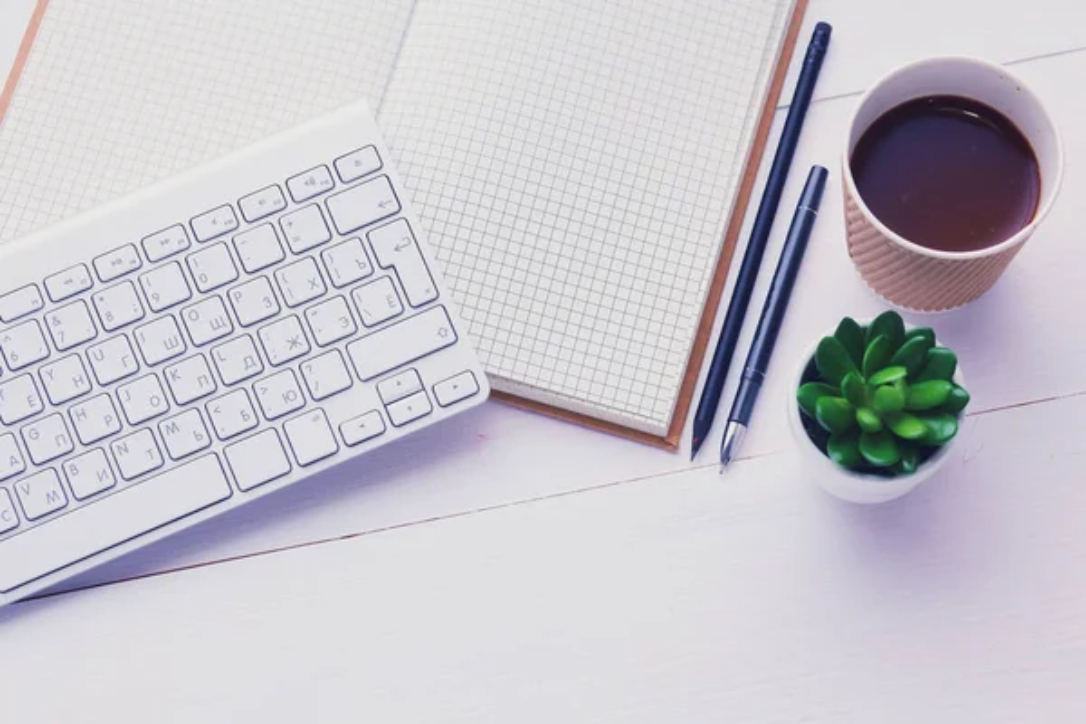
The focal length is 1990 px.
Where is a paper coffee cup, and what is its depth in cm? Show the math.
Location: (918, 261)
Endpoints: (904, 308), (985, 62)
Apparent size = sqrt((985 - 904)^2 + (308 - 62)^2) = 259 px
True size: about 9.4 cm
Distance from the camera = focal length * true size / apparent size = 1990 * 9.4 / 259 = 72.2 cm
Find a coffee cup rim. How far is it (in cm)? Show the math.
Location: (942, 252)
Endpoints: (849, 122), (1054, 198)
Apparent size = sqrt((1054 - 849)^2 + (198 - 122)^2) = 219 px
True size: about 7.6 cm
Distance from the camera = focal length * true size / apparent size = 1990 * 7.6 / 219 = 69.1 cm
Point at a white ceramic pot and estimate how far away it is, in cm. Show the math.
Location: (853, 478)
Endpoints: (788, 419), (916, 485)
Apparent size = sqrt((916 - 788)^2 + (485 - 419)^2) = 144 px
True size: about 5.3 cm
Distance from the camera = focal length * true size / apparent size = 1990 * 5.3 / 144 = 73.2 cm
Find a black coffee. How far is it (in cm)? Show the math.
Location: (947, 174)
Endpoints: (853, 151), (1039, 196)
Apparent size = sqrt((1039 - 853)^2 + (196 - 151)^2) = 191 px
True size: about 7.0 cm
Distance from the camera = focal length * true size / apparent size = 1990 * 7.0 / 191 = 72.9 cm
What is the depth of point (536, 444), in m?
0.78
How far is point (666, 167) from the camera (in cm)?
77.9
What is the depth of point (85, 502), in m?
0.75
